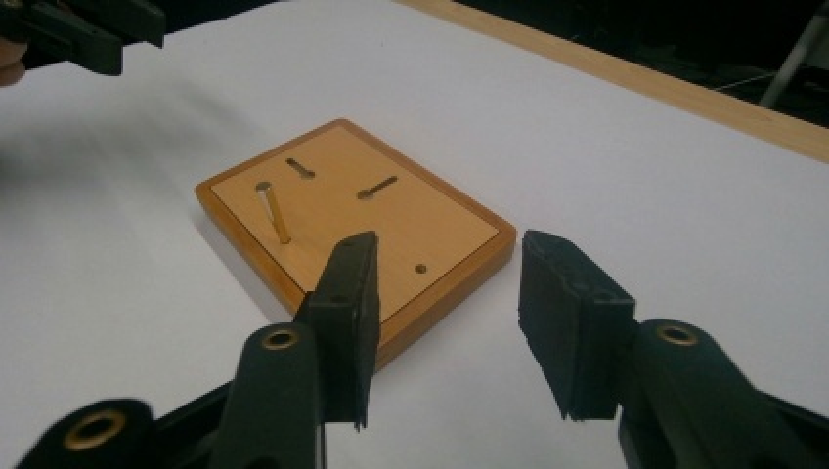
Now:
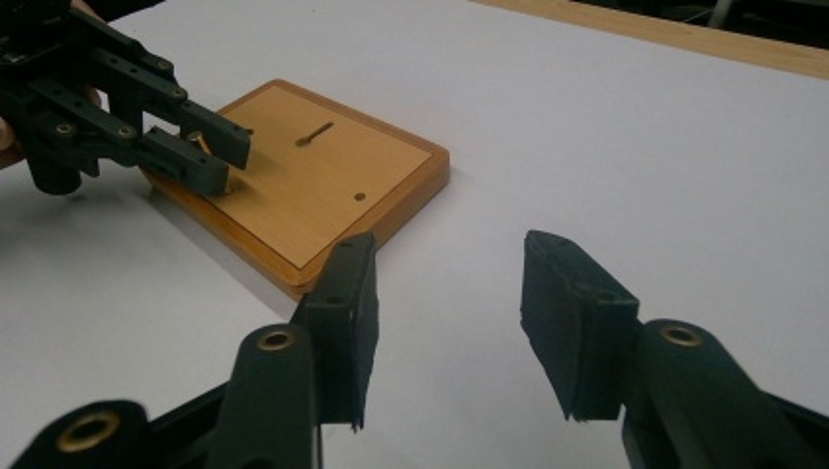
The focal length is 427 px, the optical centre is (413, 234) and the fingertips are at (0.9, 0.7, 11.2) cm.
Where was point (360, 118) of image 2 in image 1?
[426, 176]
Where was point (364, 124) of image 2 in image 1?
[430, 184]
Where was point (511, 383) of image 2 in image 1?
out of view
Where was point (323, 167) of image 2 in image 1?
[384, 226]
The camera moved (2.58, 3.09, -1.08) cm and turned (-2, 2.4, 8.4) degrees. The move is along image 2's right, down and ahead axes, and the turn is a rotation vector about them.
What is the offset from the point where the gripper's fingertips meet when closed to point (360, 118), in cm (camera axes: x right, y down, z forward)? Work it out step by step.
Match in image 1: (426, 176)
Lens distortion: small
With the camera's turn undone = (426, 176) rotated by (2, -2.4, -8.4) degrees = (398, 161)
Shift in y = 161 − 118 = 43 px
Pixels from centre = 161 − 234 = -73 px
Depth = (focal length × move down − pixels from centre × move ahead) / shift = (427 × 3.09 − (-73) × (-1.08)) / 43 = (1319.43 − 78.84) / 43 = 1240.59 / 43 = 28.9 cm
Right of the camera = (x − centre x) × depth / focal length = (360 − 413) × 28.9 / 427 = -3.6 cm
Down from the camera = (y − centre y) × depth / focal length = (118 − 234) × 28.9 / 427 = -7.9 cm
From the fingertips = (right, down, depth) − fingertips = (-3.6, -7.9, 28.9) − (0.9, 0.7, 11.2) = (-4.5, -8.6, 17.7) cm
Would the fingertips close on that exact spot? no
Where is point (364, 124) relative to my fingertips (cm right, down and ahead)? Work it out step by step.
Match in image 1: (430, 184)
Lens distortion: small
With the camera's turn undone = (430, 184) rotated by (2, -2.4, -8.4) degrees = (404, 168)
Shift in y = 168 − 124 = 44 px
Pixels from centre = 168 − 234 = -66 px
Depth = (focal length × move down − pixels from centre × move ahead) / shift = (427 × 3.09 − (-66) × (-1.08)) / 44 = (1319.43 − 71.28) / 44 = 1248.15 / 44 = 28.4 cm
Right of the camera = (x − centre x) × depth / focal length = (364 − 413) × 28.4 / 427 = -3.3 cm
Down from the camera = (y − centre y) × depth / focal length = (124 − 234) × 28.4 / 427 = -7.3 cm
From the fingertips = (right, down, depth) − fingertips = (-3.3, -7.3, 28.4) − (0.9, 0.7, 11.2) = (-4.2, -8.0, 17.2) cm
Would the fingertips close on that exact spot? no
